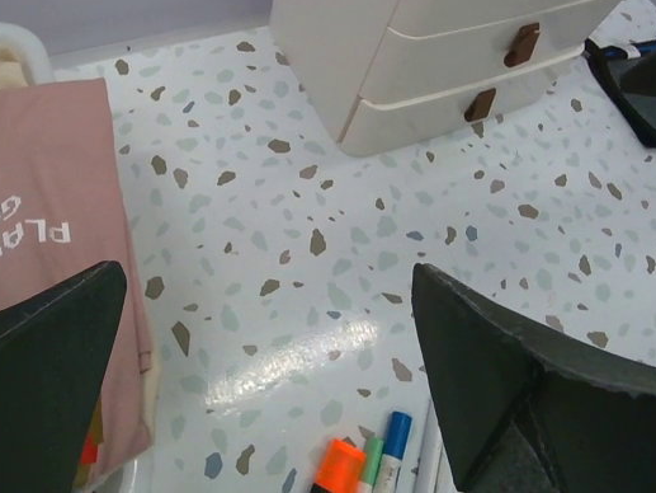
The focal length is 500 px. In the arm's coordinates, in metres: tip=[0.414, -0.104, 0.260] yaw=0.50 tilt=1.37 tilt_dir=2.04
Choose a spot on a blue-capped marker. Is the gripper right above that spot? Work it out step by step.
Blue-capped marker: at (400, 428)
Going straight down, the gripper lands at: (231, 395)
Gap right in the image ≈ 0.122 m
Gap up in the image ≈ -0.022 m
Image right, in the arm's axes = (cos(yaw), sin(yaw)) = (cos(0.50), sin(0.50)) = (0.878, 0.479)
Image up, in the arm's axes = (-sin(yaw), cos(yaw)) = (-0.479, 0.878)
Move = gap right × image right + gap up × image up = 0.122 × (0.878, 0.479) + (-0.022) × (-0.479, 0.878) = (0.118, 0.039) m
Target = tip + move = (0.414, -0.104) + (0.118, 0.039) = (0.532, -0.065) m
Distance to move = √(0.118² + 0.039²) = 0.124 m
Lined up (within 0.02 m)? 0.124 ≥ 0.02, so no
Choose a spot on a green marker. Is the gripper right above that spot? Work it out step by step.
Green marker: at (374, 447)
Going straight down, the gripper lands at: (231, 395)
Gap right in the image ≈ 0.104 m
Gap up in the image ≈ -0.034 m
Image right, in the arm's axes = (cos(yaw), sin(yaw)) = (cos(0.50), sin(0.50)) = (0.878, 0.479)
Image up, in the arm's axes = (-sin(yaw), cos(yaw)) = (-0.479, 0.878)
Move = gap right × image right + gap up × image up = 0.104 × (0.878, 0.479) + (-0.034) × (-0.479, 0.878) = (0.108, 0.020) m
Target = tip + move = (0.414, -0.104) + (0.108, 0.020) = (0.522, -0.084) m
Distance to move = √(0.108² + 0.020²) = 0.110 m
Lined up (within 0.02 m)? 0.110 ≥ 0.02, so no
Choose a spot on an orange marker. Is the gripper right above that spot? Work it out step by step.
Orange marker: at (331, 468)
Going straight down, the gripper lands at: (231, 395)
Gap right in the image ≈ 0.070 m
Gap up in the image ≈ -0.047 m
Image right, in the arm's axes = (cos(yaw), sin(yaw)) = (cos(0.50), sin(0.50)) = (0.878, 0.479)
Image up, in the arm's axes = (-sin(yaw), cos(yaw)) = (-0.479, 0.878)
Move = gap right × image right + gap up × image up = 0.070 × (0.878, 0.479) + (-0.047) × (-0.479, 0.878) = (0.084, -0.008) m
Target = tip + move = (0.414, -0.104) + (0.084, -0.008) = (0.498, -0.112) m
Distance to move = √(0.084² + (-0.008)²) = 0.084 m
Lined up (within 0.02 m)? 0.084 ≥ 0.02, so no
